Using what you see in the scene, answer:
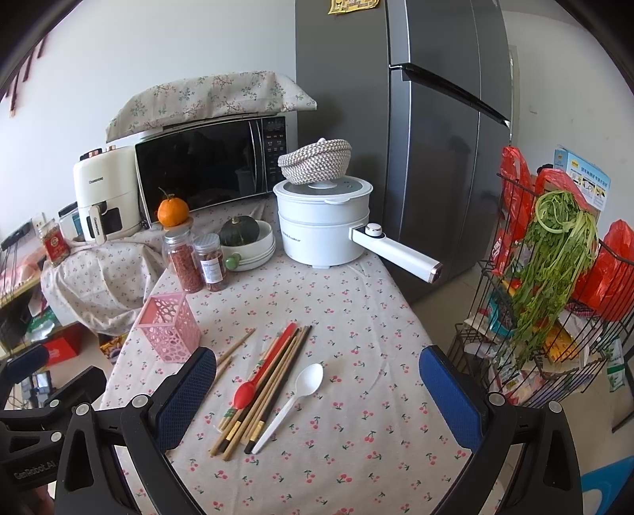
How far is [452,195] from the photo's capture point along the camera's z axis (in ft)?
2.272

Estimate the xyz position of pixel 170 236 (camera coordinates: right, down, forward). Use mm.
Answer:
(-300, -86, 425)

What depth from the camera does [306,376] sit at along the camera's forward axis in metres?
0.335

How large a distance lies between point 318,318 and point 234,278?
236mm

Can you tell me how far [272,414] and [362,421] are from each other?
0.399 ft

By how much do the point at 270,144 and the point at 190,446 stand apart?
732 mm

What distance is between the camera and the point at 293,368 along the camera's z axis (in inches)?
14.17

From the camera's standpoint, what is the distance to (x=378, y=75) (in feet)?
1.528

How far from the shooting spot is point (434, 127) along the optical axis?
0.511 meters

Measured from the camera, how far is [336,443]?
256mm

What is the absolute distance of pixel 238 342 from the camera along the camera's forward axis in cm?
39.9

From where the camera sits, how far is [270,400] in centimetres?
30.8

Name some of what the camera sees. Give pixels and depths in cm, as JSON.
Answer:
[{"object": "pink perforated utensil holder", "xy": [169, 332], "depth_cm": 31.1}, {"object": "white plastic spoon", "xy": [310, 379], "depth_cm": 33.1}, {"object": "red spoon", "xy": [244, 395], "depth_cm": 30.1}]

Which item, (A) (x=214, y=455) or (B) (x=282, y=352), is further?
(B) (x=282, y=352)

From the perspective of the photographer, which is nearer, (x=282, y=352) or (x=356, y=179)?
(x=282, y=352)

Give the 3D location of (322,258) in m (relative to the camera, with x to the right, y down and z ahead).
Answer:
(0.008, -0.045, 0.556)

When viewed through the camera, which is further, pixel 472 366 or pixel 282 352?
pixel 472 366

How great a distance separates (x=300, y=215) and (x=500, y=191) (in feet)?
3.515
